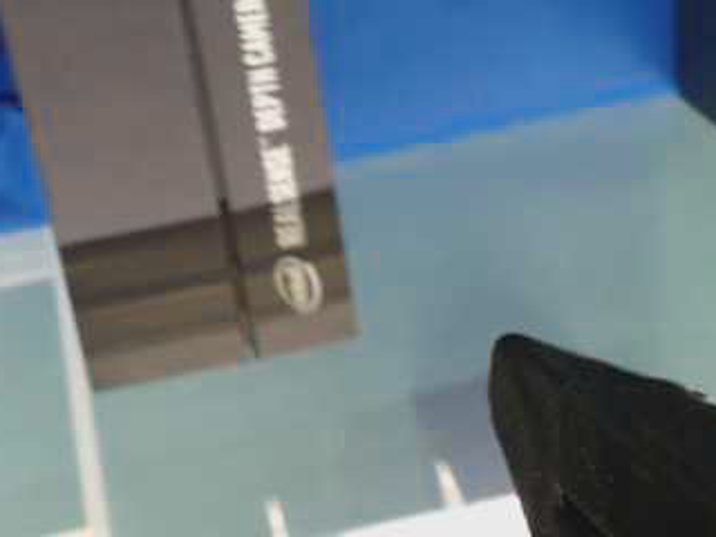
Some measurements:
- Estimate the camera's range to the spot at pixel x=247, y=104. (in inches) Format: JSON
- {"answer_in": 10.0}
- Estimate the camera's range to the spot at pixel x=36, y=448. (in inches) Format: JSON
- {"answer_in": 10.6}
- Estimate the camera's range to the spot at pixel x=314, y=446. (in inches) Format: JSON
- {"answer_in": 10.4}
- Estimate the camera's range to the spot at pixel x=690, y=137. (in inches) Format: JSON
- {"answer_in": 13.8}
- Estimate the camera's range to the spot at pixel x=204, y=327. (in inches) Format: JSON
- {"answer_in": 10.6}
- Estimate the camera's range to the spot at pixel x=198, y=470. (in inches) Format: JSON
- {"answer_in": 10.2}
